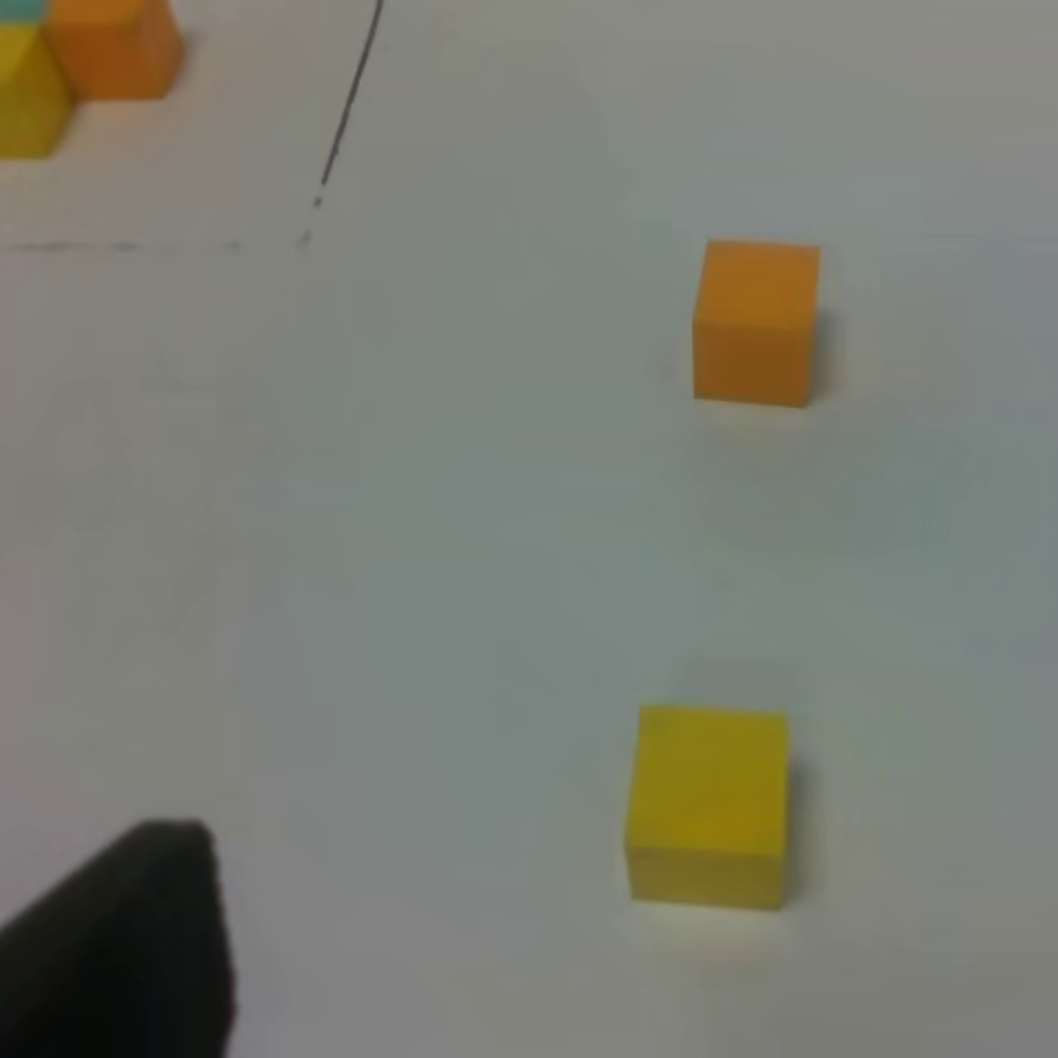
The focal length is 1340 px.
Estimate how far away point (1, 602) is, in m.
0.36
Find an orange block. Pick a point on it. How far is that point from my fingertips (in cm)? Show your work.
Where the fingertips would meet: at (671, 865), depth ≈ 12.0 cm
Orange block: at (757, 322), depth ≈ 37.0 cm
Forward = object depth - fingertip depth = 37.0 - 12.0 = 25.0 cm
Right of the fingertips ≈ 2.9 cm
Down from the fingertips ≈ -8.7 cm
Total distance = sqrt(forward^2 + right^2 + down^2) = sqrt(25.0^2 + 2.9^2 + (-8.7)^2) = 26.6 cm
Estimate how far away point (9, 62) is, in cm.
46.0
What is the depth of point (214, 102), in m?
0.48
